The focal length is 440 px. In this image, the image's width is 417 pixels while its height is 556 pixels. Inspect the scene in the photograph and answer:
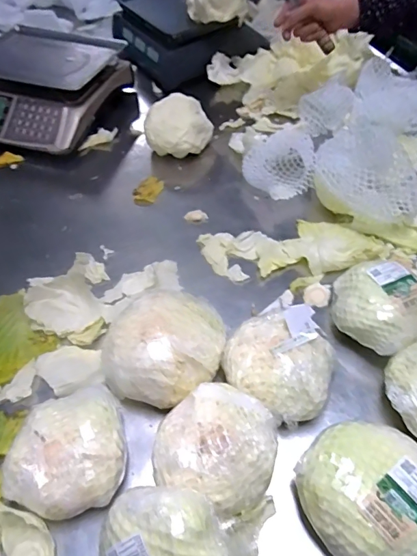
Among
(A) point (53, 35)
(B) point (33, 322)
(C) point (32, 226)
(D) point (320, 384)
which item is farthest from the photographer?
(A) point (53, 35)

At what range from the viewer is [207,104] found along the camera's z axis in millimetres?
1212

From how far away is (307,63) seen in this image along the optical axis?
3.669 ft

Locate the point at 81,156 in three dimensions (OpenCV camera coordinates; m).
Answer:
(-0.303, -0.290, 1.054)

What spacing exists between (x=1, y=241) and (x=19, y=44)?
0.611 meters

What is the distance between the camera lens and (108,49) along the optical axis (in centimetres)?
112.6

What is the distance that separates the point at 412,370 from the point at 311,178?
1.486ft

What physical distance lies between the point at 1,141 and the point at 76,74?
24.4cm

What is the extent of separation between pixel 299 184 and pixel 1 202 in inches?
24.54

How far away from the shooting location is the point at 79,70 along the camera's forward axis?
1082 millimetres

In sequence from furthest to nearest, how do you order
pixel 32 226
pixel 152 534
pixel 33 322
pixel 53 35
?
pixel 53 35
pixel 32 226
pixel 33 322
pixel 152 534

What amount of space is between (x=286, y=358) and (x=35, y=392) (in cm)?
38.7

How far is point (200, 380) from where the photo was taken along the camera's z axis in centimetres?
59.3

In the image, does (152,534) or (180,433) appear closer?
(152,534)

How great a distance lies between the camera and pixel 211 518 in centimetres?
45.0

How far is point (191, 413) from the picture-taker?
1.767ft

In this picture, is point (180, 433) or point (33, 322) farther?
point (33, 322)

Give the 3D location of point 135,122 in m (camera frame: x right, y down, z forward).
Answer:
(-0.199, -0.419, 1.201)

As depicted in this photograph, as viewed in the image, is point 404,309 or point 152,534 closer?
point 152,534

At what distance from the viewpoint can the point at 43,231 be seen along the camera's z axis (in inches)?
34.48

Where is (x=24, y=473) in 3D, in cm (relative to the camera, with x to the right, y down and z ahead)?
(-22.7, 24.0, 52.4)

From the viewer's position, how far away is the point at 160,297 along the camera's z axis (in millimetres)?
634

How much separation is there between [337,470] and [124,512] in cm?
24.0
